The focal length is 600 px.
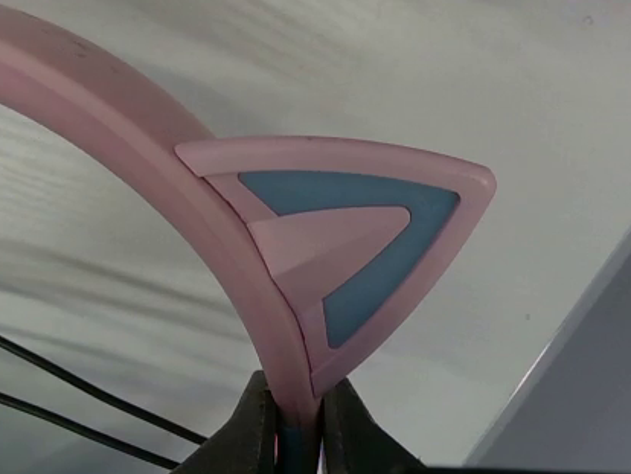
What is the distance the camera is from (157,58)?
0.534ft

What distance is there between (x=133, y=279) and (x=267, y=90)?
0.071 metres

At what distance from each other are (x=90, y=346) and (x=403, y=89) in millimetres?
127

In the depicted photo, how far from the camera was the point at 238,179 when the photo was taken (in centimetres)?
10.0

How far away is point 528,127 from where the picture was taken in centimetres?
19.7

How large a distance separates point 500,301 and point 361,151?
0.144 metres

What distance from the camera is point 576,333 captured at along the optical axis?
24.7 cm

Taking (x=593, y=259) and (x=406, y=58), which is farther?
(x=593, y=259)

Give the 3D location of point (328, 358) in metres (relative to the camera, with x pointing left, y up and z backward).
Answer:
(-0.002, -0.023, -0.111)

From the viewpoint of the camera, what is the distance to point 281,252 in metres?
0.104

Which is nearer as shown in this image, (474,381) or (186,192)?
(186,192)

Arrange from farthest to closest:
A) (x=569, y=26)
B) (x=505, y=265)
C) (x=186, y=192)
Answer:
1. (x=505, y=265)
2. (x=569, y=26)
3. (x=186, y=192)

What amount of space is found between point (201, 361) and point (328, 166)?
12.4 centimetres

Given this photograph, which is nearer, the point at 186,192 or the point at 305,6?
the point at 186,192

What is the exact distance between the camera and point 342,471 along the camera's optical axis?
8.2 cm

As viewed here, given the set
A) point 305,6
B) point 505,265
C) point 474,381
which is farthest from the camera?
point 474,381

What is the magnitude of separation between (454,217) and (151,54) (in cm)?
10.1

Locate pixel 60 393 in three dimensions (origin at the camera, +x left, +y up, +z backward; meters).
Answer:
(0.086, -0.053, -0.195)

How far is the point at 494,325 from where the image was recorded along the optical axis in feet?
0.747

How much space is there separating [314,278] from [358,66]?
0.299 feet

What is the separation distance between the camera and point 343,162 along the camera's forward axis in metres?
0.099

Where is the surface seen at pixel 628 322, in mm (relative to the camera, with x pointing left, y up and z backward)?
(-131, -36, -249)

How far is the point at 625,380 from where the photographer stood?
0.250 meters
